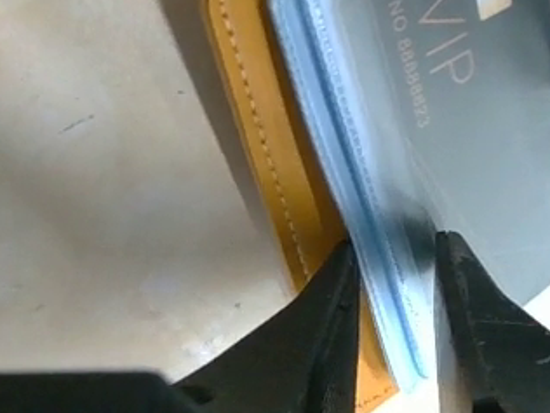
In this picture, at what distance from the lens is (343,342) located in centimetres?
12.4

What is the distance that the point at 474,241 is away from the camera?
15.7 centimetres

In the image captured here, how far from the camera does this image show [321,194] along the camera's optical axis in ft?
0.464

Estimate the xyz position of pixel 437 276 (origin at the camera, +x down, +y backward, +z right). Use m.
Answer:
(0.013, -0.144, 0.032)

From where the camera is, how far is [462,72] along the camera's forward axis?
14.1 cm

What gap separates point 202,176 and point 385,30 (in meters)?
0.042

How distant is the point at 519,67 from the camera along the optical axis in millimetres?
145

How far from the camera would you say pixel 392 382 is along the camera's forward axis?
6.54 inches

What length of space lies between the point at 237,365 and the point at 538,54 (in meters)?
0.095

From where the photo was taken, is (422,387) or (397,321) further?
(422,387)

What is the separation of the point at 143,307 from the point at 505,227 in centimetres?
7.6

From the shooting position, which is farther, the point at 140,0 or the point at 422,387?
the point at 422,387

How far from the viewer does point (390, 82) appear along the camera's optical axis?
0.135 m

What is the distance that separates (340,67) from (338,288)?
0.126 feet

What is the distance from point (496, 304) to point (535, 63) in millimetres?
65

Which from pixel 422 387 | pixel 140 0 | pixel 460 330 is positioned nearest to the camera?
pixel 460 330

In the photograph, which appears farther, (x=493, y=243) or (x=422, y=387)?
(x=422, y=387)

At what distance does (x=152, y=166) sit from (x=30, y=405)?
98 mm

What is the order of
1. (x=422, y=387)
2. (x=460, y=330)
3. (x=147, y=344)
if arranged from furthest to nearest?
1. (x=422, y=387)
2. (x=147, y=344)
3. (x=460, y=330)

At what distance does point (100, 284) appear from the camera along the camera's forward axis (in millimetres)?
138

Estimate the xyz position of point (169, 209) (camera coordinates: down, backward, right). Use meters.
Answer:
(0.000, -0.138, -0.018)

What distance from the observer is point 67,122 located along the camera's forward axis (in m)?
0.125

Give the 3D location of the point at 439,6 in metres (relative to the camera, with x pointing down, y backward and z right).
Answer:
(-0.037, -0.134, 0.030)
